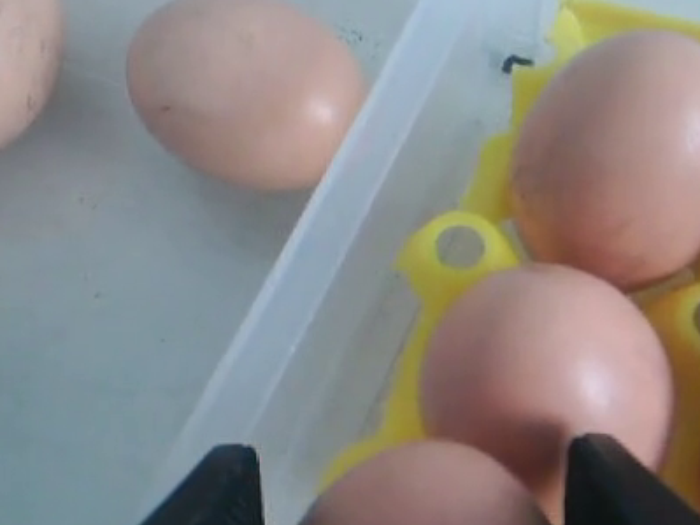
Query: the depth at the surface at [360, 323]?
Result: 20.8 centimetres
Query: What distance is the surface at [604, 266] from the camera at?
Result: 15.6 centimetres
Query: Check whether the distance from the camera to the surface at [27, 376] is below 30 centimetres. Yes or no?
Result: yes
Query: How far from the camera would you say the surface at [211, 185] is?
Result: 22.9 centimetres
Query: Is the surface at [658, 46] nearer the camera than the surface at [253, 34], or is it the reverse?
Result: the surface at [658, 46]
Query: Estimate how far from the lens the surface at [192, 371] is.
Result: 21.0 centimetres
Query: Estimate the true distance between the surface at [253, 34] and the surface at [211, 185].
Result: 5.3 centimetres
